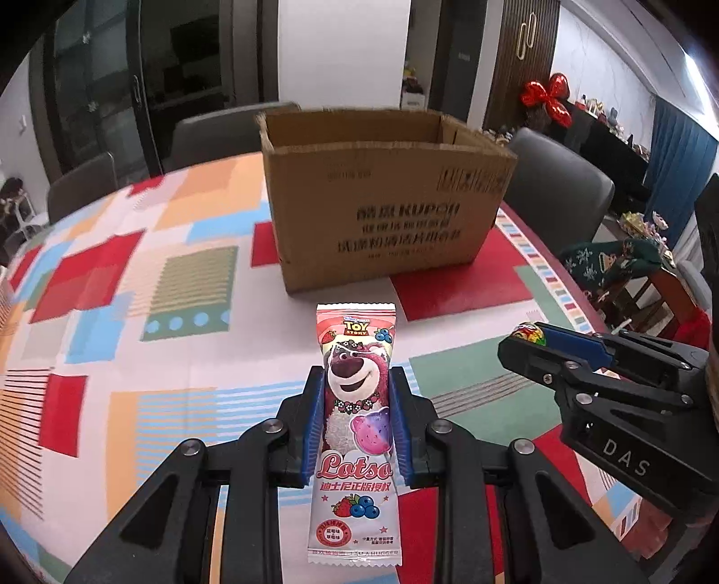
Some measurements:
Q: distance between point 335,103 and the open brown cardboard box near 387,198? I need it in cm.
Approx. 123.9 centimeters
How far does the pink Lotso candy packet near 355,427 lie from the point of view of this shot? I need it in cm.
Approx. 10.3 centimeters
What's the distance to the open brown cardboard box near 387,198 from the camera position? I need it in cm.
Approx. 21.3 centimeters
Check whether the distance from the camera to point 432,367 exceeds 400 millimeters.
No
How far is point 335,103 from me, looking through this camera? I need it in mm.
Approx. 1067 millimeters
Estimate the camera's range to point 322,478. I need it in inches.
Approx. 3.6 inches
